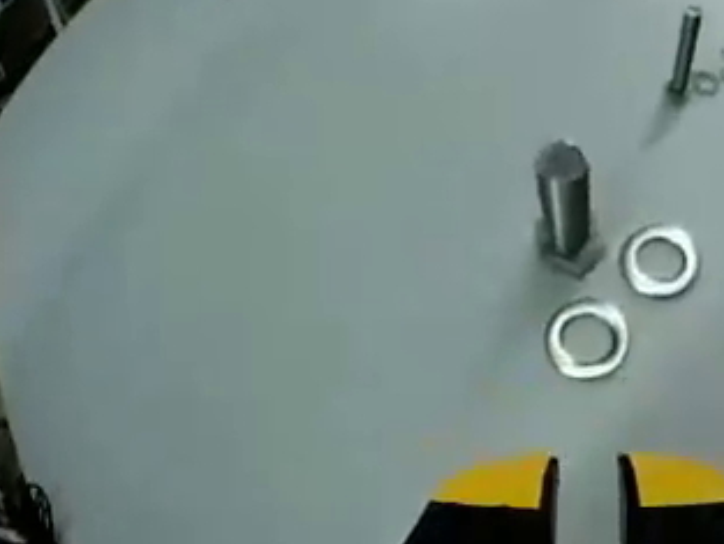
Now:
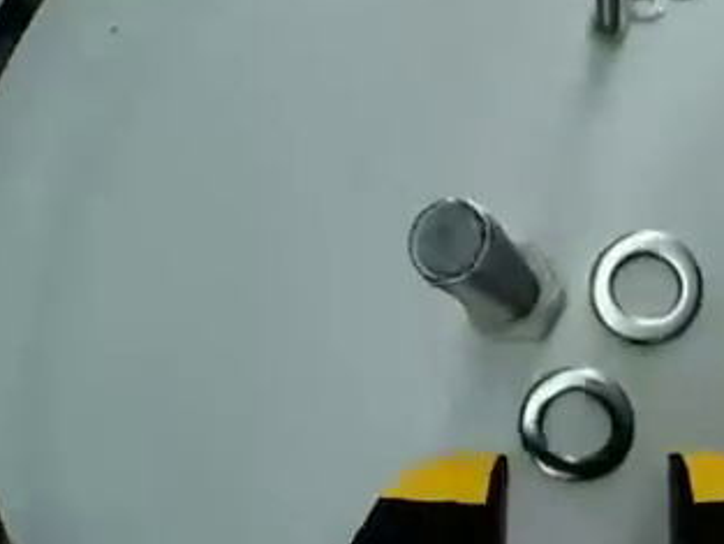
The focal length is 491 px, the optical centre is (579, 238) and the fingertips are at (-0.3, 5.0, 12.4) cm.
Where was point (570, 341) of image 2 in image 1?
[599, 280]
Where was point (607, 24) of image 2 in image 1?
[676, 87]
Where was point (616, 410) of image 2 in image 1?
[618, 338]
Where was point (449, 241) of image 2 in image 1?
[558, 162]
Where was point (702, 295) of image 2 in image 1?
[698, 278]
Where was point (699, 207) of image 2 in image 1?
[714, 226]
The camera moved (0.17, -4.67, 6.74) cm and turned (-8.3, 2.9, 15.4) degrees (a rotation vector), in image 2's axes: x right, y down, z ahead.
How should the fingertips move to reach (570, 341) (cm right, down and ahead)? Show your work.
Match in image 1: (599, 280)
Lens distortion: small
With the camera's turn undone = (599, 280) rotated by (8.3, -2.9, -15.4) degrees = (575, 206)
Disparity in y = 206 - 341 = -135 px
Pixels from centre = 206 - 238 = -32 px
Depth = (focal length * move down - pixels from centre * move ahead) / disparity = (491 * (-4.67) - (-32) * 6.74) / (-135) = (-2292.97 - (-215.68)) / (-135) = -2077.29 / (-135) = 15.4 cm
Right of the camera = (x - centre x) * depth / focal length = (570 - 579) * 15.4 / 491 = -0.3 cm
Down from the camera = (y - centre y) * depth / focal length = (341 - 238) * 15.4 / 491 = 3.2 cm
From the fingertips = (right, down, depth) - fingertips = (-0.3, 3.2, 15.4) - (-0.3, 5.0, 12.4) = (0.0, -1.8, 3.0) cm
Between the fingers? no
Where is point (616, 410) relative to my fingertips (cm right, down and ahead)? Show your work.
Match in image 1: (618, 338)
Lens distortion: small
With the camera's turn undone = (618, 338) rotated by (8.3, -2.9, -15.4) degrees = (608, 256)
Disparity in y = 256 - 410 = -154 px
Pixels from centre = 256 - 238 = 18 px
Depth = (focal length * move down - pixels from centre * move ahead) / disparity = (491 * (-4.67) - 18 * 6.74) / (-154) = (-2292.97 - 121.32) / (-154) = -2414.29 / (-154) = 15.7 cm
Right of the camera ≈ 1.2 cm
Down from the camera ≈ 5.7 cm
From the fingertips = (right, down, depth) - fingertips = (1.2, 5.7, 15.7) - (-0.3, 5.0, 12.4) = (1.5, 0.7, 3.3) cm
Between the fingers? no
